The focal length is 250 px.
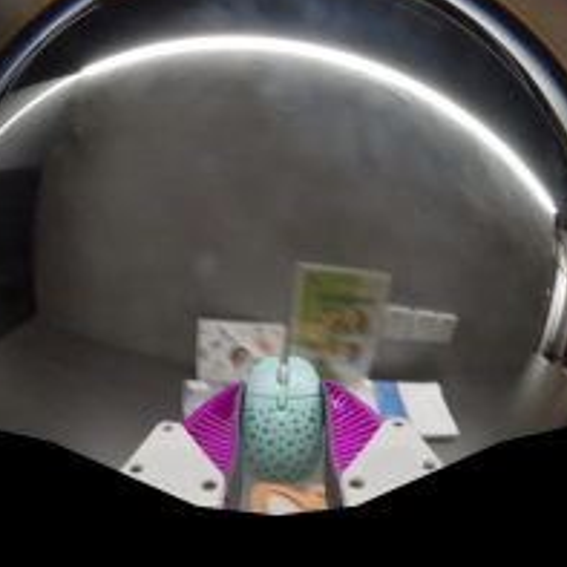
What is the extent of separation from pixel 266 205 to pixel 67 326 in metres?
0.748

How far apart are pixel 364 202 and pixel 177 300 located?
1.752ft

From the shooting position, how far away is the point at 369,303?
557 millimetres

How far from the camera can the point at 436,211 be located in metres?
0.610

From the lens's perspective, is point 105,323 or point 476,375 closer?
point 105,323

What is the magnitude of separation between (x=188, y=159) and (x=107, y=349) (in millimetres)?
568

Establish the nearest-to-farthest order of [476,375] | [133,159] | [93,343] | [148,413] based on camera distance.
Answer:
[148,413], [133,159], [93,343], [476,375]

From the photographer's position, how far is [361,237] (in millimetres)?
608

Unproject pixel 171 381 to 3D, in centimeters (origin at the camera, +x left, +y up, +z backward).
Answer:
(27.1, -23.7, -53.4)

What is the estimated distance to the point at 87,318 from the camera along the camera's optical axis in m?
0.588

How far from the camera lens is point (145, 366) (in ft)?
1.836

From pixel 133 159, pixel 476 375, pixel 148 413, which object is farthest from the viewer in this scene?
pixel 476 375

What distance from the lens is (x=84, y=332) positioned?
0.596 metres

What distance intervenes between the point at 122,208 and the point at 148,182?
0.328 feet

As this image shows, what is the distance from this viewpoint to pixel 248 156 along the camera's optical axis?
0.548m

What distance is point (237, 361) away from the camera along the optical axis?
23.25 inches

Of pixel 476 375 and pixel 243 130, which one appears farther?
pixel 476 375

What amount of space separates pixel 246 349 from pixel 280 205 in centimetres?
35.7

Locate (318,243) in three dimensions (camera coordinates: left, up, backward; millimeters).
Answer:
(-84, 98, -602)

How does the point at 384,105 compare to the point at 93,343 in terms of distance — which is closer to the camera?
the point at 384,105

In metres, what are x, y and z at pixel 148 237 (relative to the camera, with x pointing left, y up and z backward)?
(0.340, 0.118, -0.564)

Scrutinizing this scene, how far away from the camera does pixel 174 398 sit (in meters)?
0.475

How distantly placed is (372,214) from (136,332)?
70.9 centimetres
